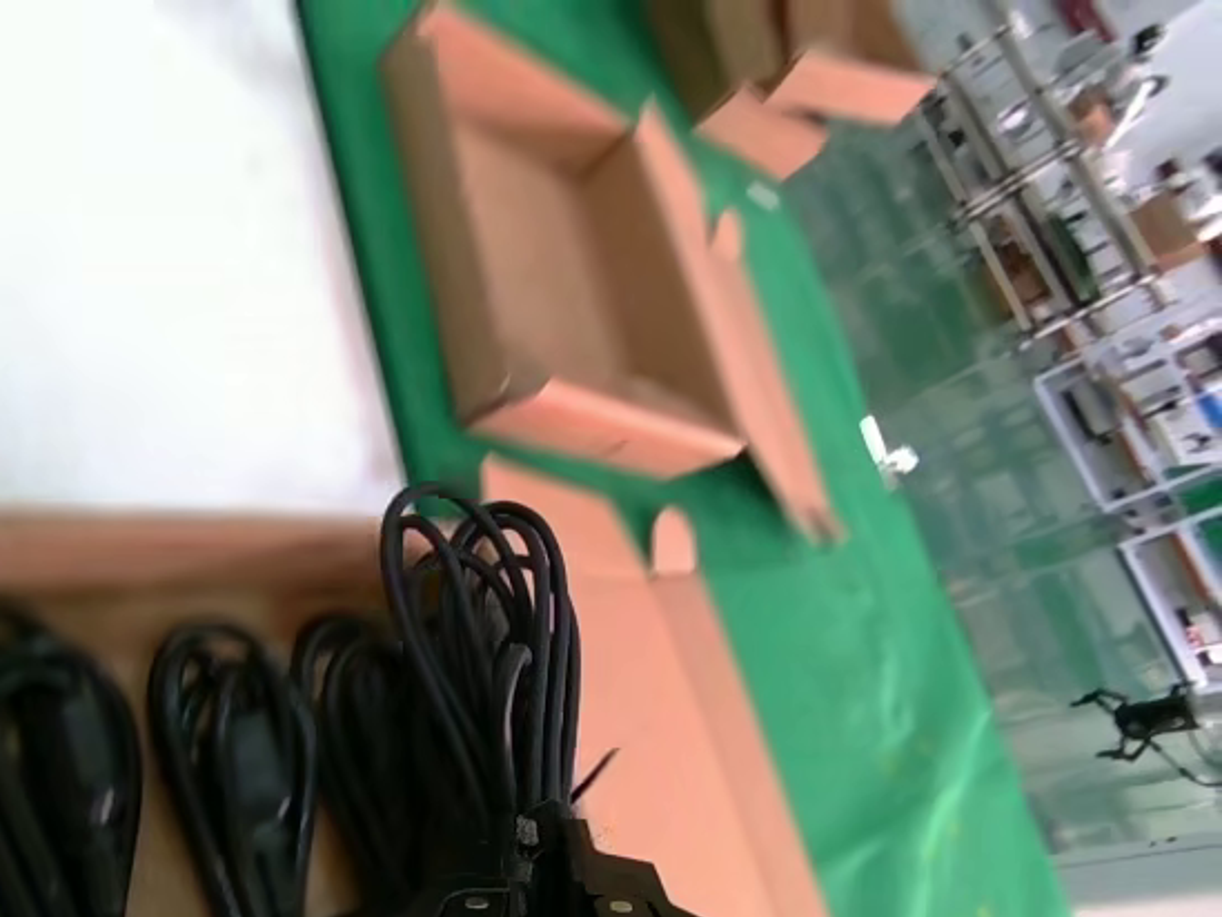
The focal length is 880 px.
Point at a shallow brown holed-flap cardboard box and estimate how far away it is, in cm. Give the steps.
Position in the image: (577, 350)
Edges: (511, 43), (608, 461)
Size in the image = √((608 - 511)² + (461 - 43)²) = 429 px
Actual size ≈ 23.7 cm
Depth = focal length · actual size / size in the image = 880 · 23.7 / 429 = 48.6 cm
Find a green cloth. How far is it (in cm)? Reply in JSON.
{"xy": [873, 706], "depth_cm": 60.0}
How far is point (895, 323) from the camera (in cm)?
321.4
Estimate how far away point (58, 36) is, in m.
0.350
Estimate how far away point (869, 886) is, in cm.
49.6
